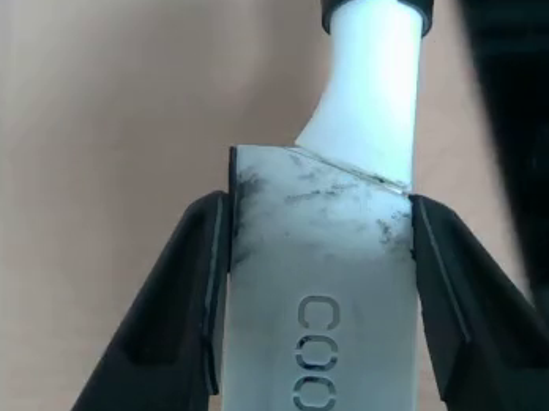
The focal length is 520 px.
Next: the spot at pixel (32, 155) or the flat white knife at pixel (322, 334), which is closer to the camera?
[A] the spot at pixel (32, 155) [B] the flat white knife at pixel (322, 334)
B
Next: the spot at pixel (338, 306) or the spot at pixel (63, 364), which is closer to the camera?
[A] the spot at pixel (338, 306) [B] the spot at pixel (63, 364)
A
Next: the spot at pixel (144, 331) or the spot at pixel (14, 224), which is closer to the camera?
[A] the spot at pixel (14, 224) [B] the spot at pixel (144, 331)
B
Next: the spot at pixel (546, 7) or the spot at pixel (486, 353), which is closer to the camera?
[A] the spot at pixel (486, 353) [B] the spot at pixel (546, 7)
A
Q: distance between the flat white knife at pixel (322, 334) and the spot at pixel (14, 224)?
[A] 14.7cm [B] 31.3cm [C] 66.7cm [D] 141.8cm
A
Taking depth into account, what's the distance between the spot at pixel (32, 155) and the spot at pixel (144, 331)?
[A] 3.2cm [B] 5.5cm [C] 15.8cm [D] 9.3cm
C
How much is the distance from the spot at pixel (546, 7) to the spot at pixel (338, 306)?
[A] 18.9cm [B] 11.6cm [C] 7.1cm
A
